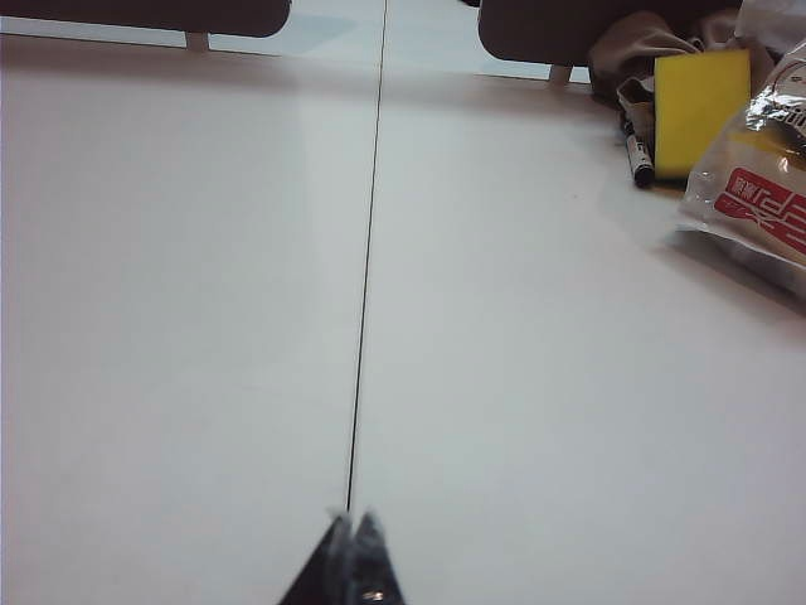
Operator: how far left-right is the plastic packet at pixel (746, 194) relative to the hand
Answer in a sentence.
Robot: Lining my fingers up with the plastic packet at pixel (746, 194) takes a sideways move of 20.8 centimetres to the right.
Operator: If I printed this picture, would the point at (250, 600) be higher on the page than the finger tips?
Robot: No.
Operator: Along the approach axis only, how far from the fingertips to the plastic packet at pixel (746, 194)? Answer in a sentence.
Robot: Along the gripper's pointing direction, the plastic packet at pixel (746, 194) lies ahead of the fingertips by 27.5 centimetres.
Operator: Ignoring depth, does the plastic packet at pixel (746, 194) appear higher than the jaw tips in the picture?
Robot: Yes.
